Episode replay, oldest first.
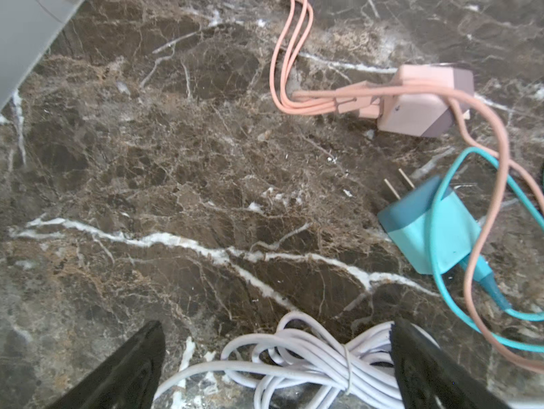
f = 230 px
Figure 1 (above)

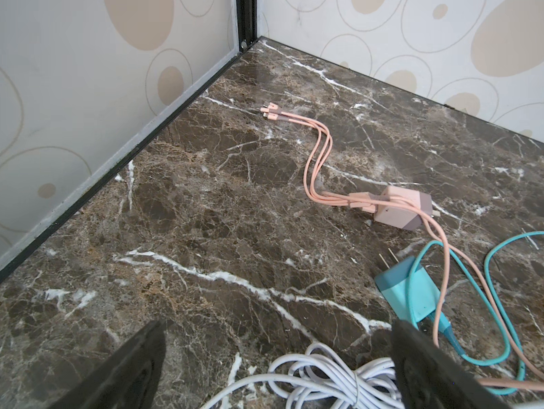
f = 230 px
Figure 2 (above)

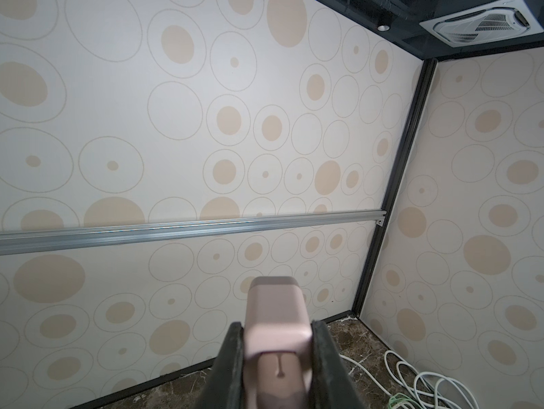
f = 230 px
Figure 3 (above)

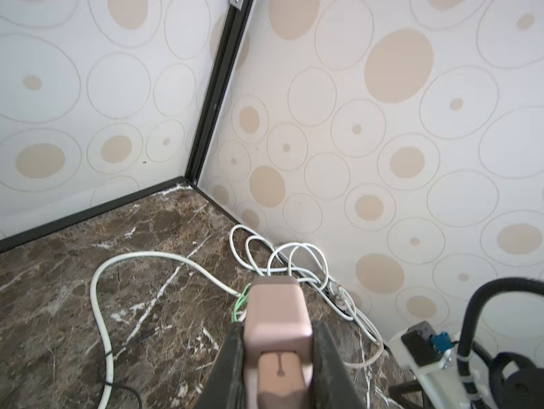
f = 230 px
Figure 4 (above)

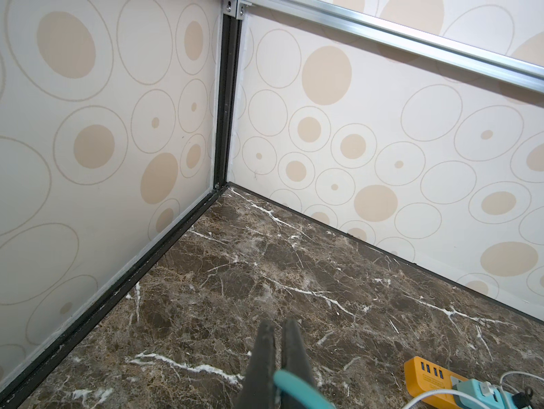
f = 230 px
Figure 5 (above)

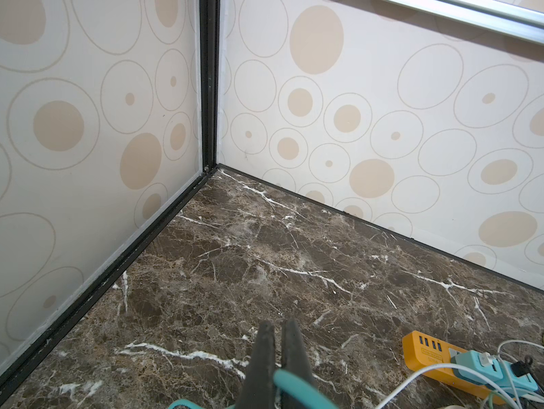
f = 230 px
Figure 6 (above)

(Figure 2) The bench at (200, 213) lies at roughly 25.9 centimetres from the camera.
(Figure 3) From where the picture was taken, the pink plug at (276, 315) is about 8.3 centimetres away.
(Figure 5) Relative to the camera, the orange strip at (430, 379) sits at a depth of 36.5 centimetres.
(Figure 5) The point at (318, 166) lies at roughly 59.7 centimetres from the camera.
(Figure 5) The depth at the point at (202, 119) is 54.0 centimetres.
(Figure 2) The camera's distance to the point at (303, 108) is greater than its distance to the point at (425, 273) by 13.9 centimetres.
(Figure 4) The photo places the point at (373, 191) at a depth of 47.8 centimetres.
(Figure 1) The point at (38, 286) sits 15.8 centimetres from the camera.
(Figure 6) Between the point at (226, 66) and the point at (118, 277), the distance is 46.6 centimetres.
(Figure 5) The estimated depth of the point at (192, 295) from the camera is 41.2 centimetres.
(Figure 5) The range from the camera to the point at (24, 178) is 25.5 centimetres.
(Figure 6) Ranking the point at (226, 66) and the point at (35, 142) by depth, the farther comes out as the point at (226, 66).
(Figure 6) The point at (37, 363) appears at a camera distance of 29.7 centimetres.
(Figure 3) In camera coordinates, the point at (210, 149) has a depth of 52.5 centimetres.
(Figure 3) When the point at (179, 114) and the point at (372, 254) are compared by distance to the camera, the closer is the point at (179, 114).
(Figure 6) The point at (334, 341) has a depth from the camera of 37.6 centimetres.
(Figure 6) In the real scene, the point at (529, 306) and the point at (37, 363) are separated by 91.7 centimetres, point to point.
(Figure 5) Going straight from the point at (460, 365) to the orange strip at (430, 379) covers 11.9 centimetres.
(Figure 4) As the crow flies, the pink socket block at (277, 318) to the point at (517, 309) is 61.1 centimetres.
